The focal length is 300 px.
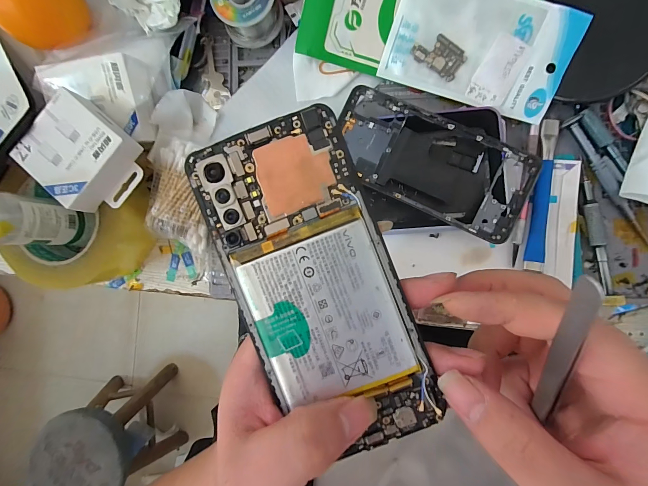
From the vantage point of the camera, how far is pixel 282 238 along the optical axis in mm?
139

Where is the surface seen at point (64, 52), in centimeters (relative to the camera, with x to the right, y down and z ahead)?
(-21.8, -16.0, 25.7)

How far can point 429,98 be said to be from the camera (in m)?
0.271

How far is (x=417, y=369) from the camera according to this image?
13.9 cm

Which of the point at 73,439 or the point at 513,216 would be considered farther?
the point at 73,439

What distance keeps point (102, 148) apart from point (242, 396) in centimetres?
21.4

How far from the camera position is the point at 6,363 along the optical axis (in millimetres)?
1159

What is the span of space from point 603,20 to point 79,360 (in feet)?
5.091

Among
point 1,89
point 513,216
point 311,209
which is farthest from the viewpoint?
point 1,89

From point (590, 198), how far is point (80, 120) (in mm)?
408

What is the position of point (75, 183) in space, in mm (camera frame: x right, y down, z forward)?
(-190, -46, 233)

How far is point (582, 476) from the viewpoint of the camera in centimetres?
11.0

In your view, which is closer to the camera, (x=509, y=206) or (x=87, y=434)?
(x=509, y=206)

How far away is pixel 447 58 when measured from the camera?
250mm

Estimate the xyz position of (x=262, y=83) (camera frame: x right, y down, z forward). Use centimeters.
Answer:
(-5.6, -14.7, 28.0)

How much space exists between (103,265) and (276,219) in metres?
0.215

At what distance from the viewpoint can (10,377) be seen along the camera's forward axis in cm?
116.1

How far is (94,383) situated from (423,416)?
1357 millimetres

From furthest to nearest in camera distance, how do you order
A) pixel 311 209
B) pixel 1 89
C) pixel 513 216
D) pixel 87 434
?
pixel 87 434 > pixel 1 89 > pixel 513 216 > pixel 311 209

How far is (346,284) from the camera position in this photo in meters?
0.137

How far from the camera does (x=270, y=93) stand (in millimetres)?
280

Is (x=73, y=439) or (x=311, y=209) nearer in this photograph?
(x=311, y=209)

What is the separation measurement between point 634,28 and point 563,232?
0.157m
